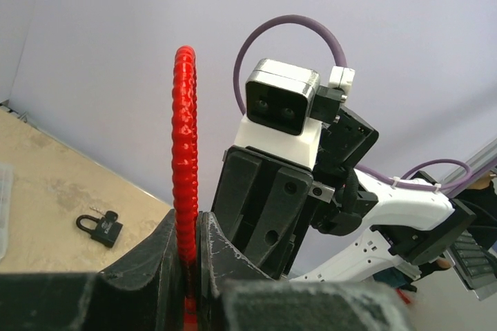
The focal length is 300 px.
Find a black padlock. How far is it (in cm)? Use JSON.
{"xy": [105, 232], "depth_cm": 59.0}
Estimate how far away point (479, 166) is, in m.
0.66
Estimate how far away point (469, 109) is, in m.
0.63
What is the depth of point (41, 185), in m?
0.62
